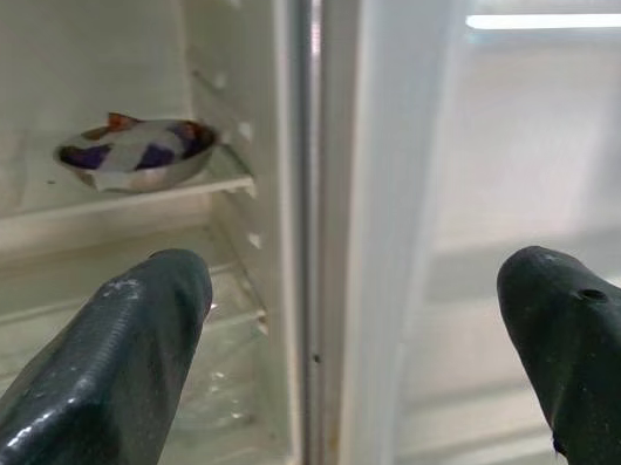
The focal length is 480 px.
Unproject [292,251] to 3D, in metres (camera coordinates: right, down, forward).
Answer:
(-0.017, 0.018, 0.442)

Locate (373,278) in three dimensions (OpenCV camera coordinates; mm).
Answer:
(51, 38, 389)

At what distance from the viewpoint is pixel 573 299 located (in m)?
0.07

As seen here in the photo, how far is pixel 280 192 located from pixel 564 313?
1.137 feet

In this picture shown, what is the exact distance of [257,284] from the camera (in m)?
0.57

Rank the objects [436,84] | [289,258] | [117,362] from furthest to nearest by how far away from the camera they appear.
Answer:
[289,258], [436,84], [117,362]

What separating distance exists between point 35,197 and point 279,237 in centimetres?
24.3

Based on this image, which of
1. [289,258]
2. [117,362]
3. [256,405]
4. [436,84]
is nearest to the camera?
[117,362]

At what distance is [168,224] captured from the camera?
0.81 metres

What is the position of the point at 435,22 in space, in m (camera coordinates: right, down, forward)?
(0.070, -0.117, 0.268)

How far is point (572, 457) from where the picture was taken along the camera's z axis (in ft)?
0.24

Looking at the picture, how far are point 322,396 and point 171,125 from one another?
0.35 metres

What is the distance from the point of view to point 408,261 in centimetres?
39.2

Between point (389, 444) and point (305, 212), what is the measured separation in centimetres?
26.9

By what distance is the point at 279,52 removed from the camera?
0.35m

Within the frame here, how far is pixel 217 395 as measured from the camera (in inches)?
26.99

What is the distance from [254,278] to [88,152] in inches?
8.83

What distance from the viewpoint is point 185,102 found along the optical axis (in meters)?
0.70

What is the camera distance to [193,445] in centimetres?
70.7

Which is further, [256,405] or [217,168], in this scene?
[256,405]

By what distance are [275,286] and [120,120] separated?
10.33 inches

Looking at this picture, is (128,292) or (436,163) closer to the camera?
(128,292)

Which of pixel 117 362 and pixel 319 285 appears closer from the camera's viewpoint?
pixel 117 362
